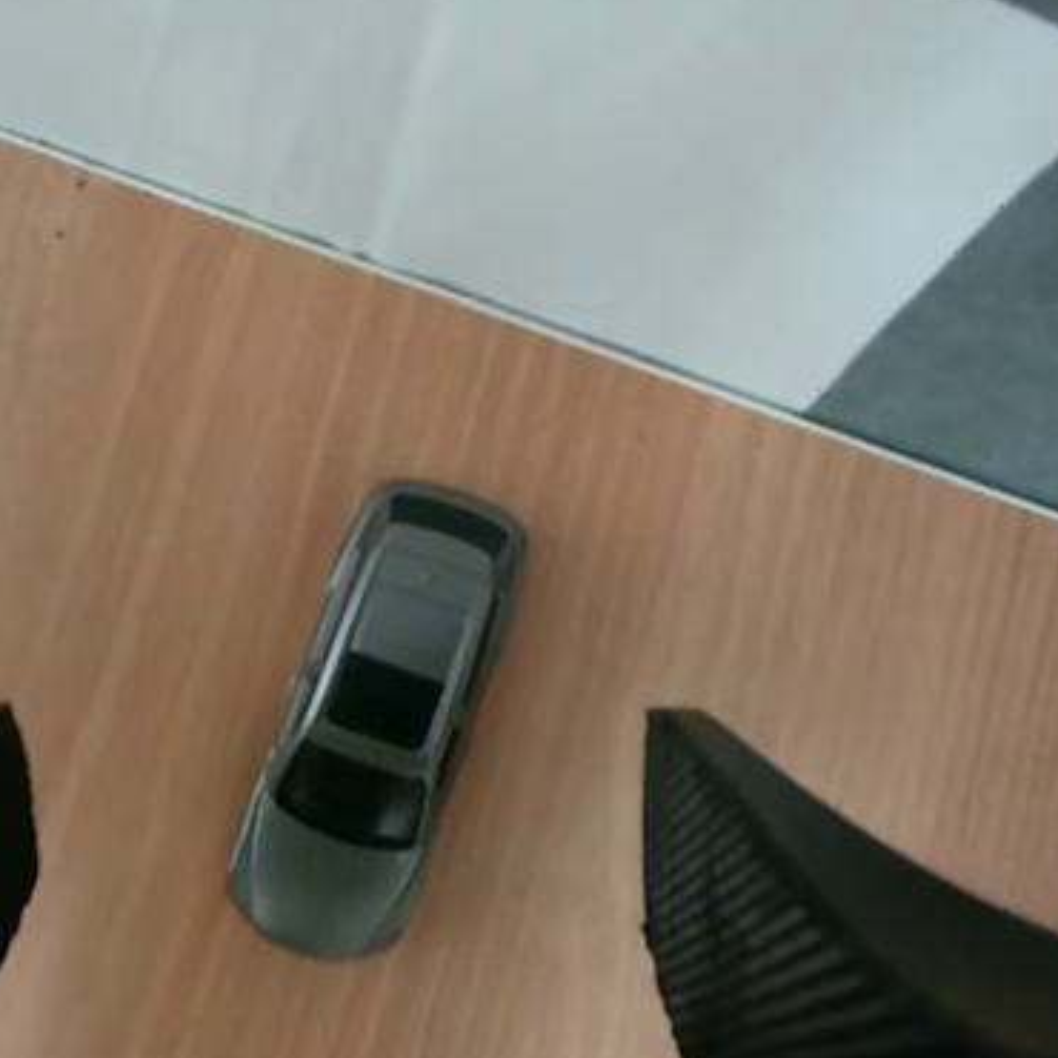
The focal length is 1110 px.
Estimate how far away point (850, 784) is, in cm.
17.6
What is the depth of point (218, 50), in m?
0.148
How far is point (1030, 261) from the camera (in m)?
0.141
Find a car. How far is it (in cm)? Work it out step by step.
Pixel: (350, 796)
Opposite edges: (299, 952), (453, 490)
Apparent size = sqrt((453 - 299)^2 + (952 - 490)^2) = 487 px
True size ≈ 6.6 cm
Distance = focal length * true size / apparent size = 1110 * 6.6 / 487 = 15.0 cm
